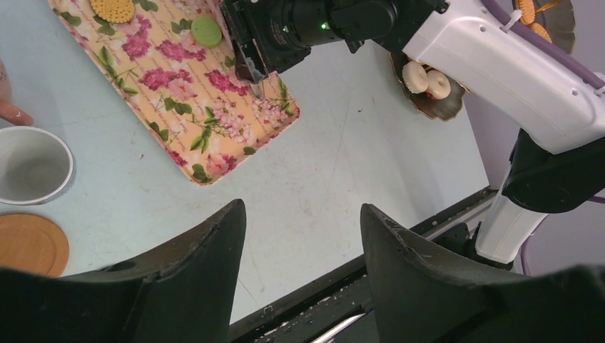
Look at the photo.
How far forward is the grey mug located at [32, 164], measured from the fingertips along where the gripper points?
0.126 m.
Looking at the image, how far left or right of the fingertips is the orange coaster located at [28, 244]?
Left by 0.286 m.
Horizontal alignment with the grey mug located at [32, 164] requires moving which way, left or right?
Left.
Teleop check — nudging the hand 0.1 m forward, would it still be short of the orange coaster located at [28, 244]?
No.
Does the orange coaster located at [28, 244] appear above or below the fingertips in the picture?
Below.
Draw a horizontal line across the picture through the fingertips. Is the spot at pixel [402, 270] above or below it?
Below.
